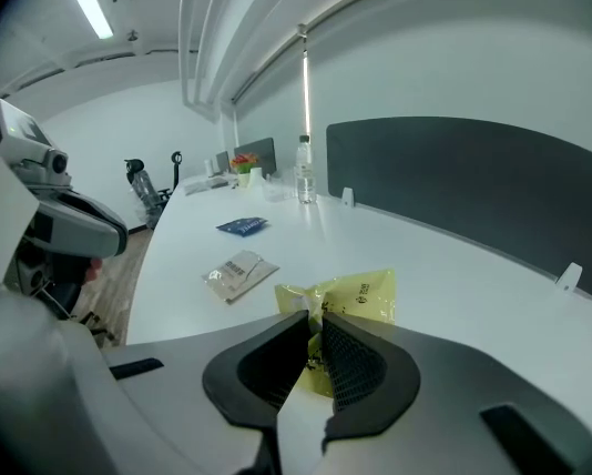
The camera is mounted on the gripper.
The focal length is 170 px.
What's the depth to the wrapper at pixel (351, 296)? (in millimetres) Approximately 119 millimeters.
